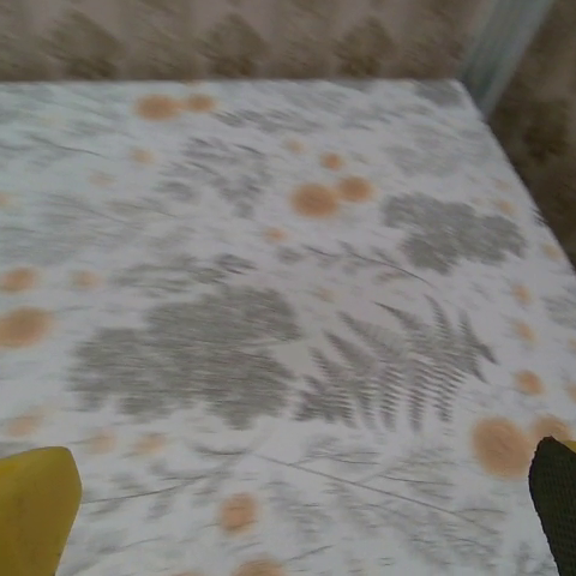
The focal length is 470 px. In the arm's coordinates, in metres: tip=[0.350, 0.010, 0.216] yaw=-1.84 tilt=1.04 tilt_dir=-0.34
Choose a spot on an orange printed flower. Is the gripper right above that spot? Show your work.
Orange printed flower: pixel (239, 510)
Where the gripper would land: (262, 554)
Gap right in the image: about -0.015 m
Gap up in the image: about 0.023 m
Image right, in the arm's axes = (cos(yaw), sin(yaw)) = (cos(-1.84), sin(-1.84)) = (-0.266, -0.964)
Image up, in the arm's axes = (-sin(yaw), cos(yaw)) = (0.964, -0.266)
Move = gap right * image right + gap up * image up = -0.015 * (-0.266, -0.964) + 0.023 * (0.964, -0.266) = (0.026, 0.008) m
Goal = tip + move = (0.350, 0.010) + (0.026, 0.008) = (0.376, 0.018) m
Distance to move = sqrt(0.026^2 + 0.008^2) = 0.027 m
Lined up (within 0.02 m)? 0.027 >= 0.02, so no
